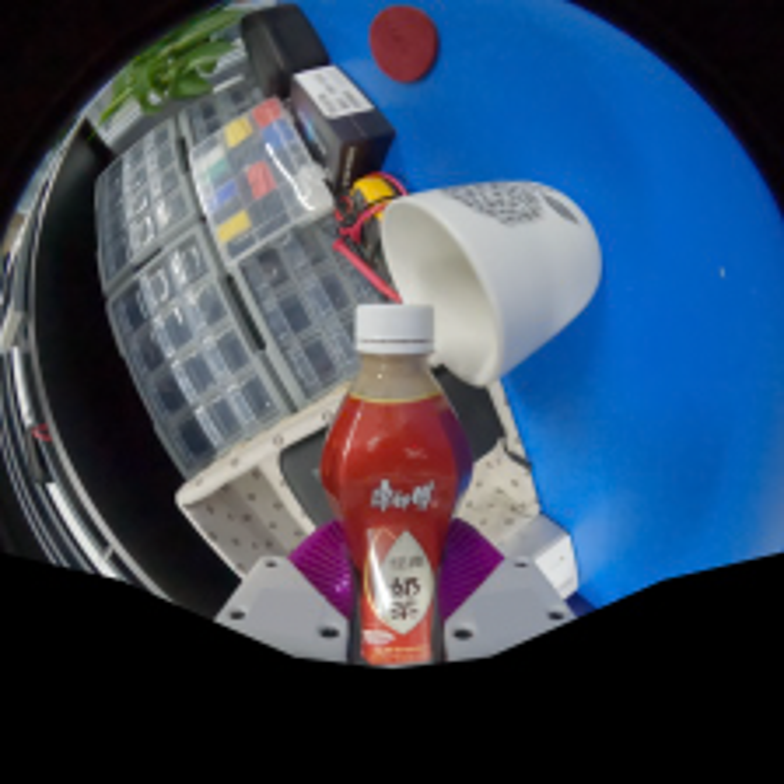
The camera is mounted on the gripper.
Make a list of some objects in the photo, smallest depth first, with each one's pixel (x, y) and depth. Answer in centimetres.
1. white cup: [502, 267]; 8.7 cm
2. red cable: [365, 215]; 23.6 cm
3. clear plastic organizer box: [257, 180]; 23.9 cm
4. red cable: [369, 274]; 29.3 cm
5. clear plastic organizer box: [190, 355]; 30.2 cm
6. clear plastic organizer box: [302, 299]; 32.7 cm

